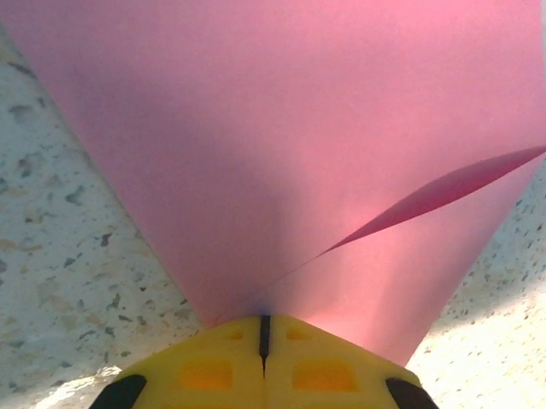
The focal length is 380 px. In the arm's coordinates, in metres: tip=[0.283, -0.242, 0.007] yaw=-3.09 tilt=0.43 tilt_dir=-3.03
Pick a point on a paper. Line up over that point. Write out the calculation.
Paper: at (316, 132)
Where the gripper would land: (263, 332)
Error right in the picture ~ 0.012 m
Error up in the picture ~ 0.050 m
Picture right, in the arm's axes = (cos(yaw), sin(yaw)) = (cos(-3.09), sin(-3.09)) = (-0.999, -0.052)
Picture up, in the arm's axes = (-sin(yaw), cos(yaw)) = (0.052, -0.999)
Move = error right * picture right + error up * picture up = 0.012 * (-0.999, -0.052) + 0.050 * (0.052, -0.999) = (-0.009, -0.051) m
Goal = tip + move = (0.283, -0.242) + (-0.009, -0.051) = (0.274, -0.293) m
Distance to move = sqrt((-0.009)**2 + (-0.051)**2) = 0.052 m
Lined up already (within 0.02 m)? 0.052 >= 0.02, so no
